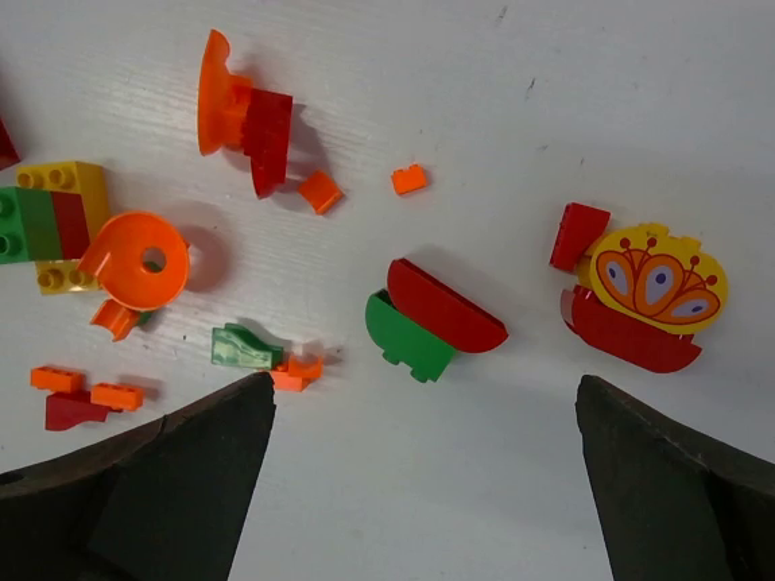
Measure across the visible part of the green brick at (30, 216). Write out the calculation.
Real span ≈ 3.1 cm
Endpoints: (30, 189), (30, 259)
Span in the image = 259 − 189 = 70 px
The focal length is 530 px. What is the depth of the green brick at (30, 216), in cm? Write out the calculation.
Depth = focal length × real span / span in the image = 530 × 3.1 / 70 = 23.5 cm
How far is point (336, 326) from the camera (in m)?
0.278
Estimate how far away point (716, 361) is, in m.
0.271
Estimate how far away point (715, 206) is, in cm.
25.9
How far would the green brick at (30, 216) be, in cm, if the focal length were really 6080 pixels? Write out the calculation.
Depth = focal length × real span / span in the image = 6080 × 3.1 / 70 = 269.3 cm
